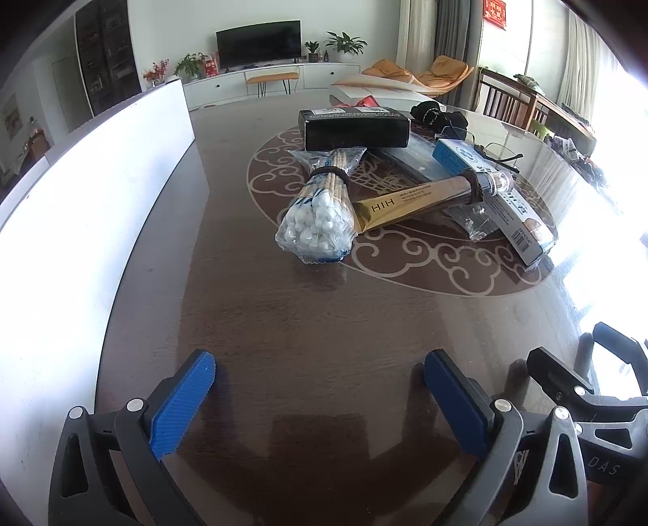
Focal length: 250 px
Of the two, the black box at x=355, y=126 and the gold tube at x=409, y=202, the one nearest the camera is the gold tube.
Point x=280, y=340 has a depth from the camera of 12.3 centimeters.
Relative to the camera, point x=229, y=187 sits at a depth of 20.3 centimeters.
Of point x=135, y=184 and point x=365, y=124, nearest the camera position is point x=135, y=184.
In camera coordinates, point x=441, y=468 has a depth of 8.1 centimeters.
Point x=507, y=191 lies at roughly 15.7 centimeters from the camera.
